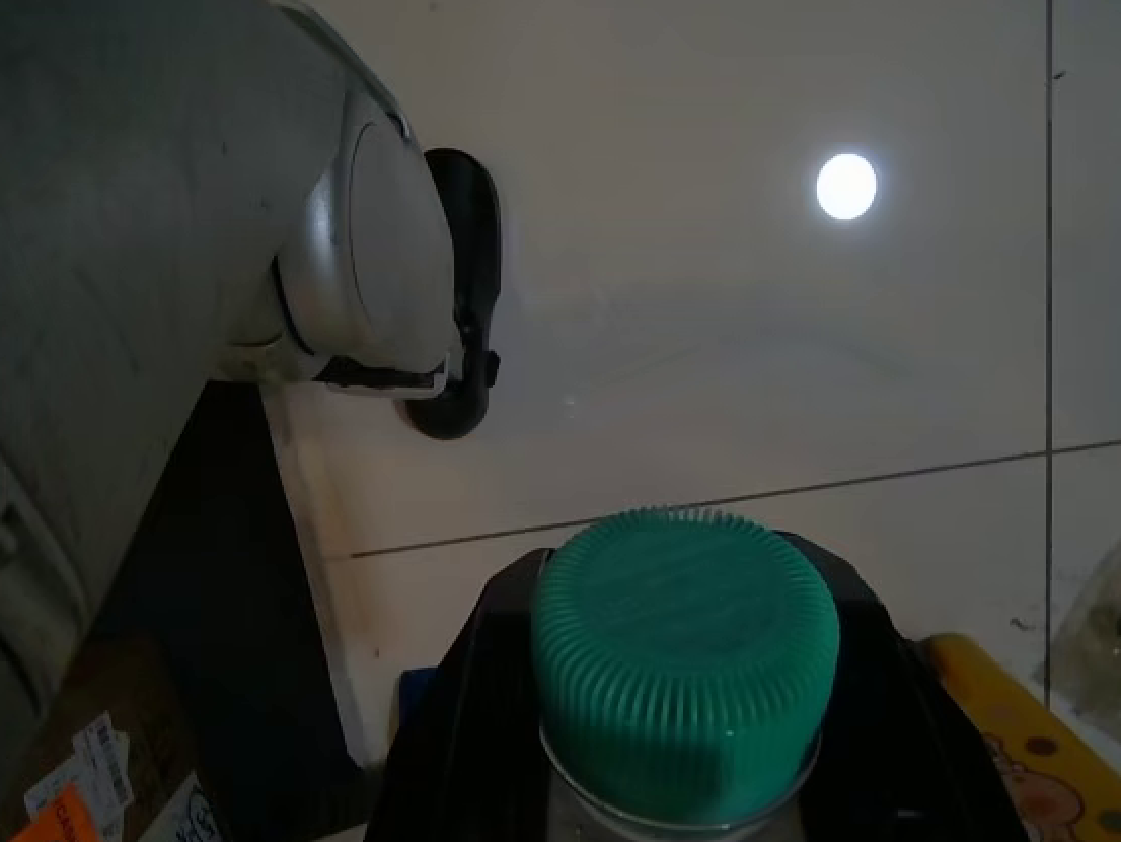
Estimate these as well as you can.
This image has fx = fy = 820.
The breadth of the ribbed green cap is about 2.5cm.
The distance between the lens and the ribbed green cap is 6.8cm.
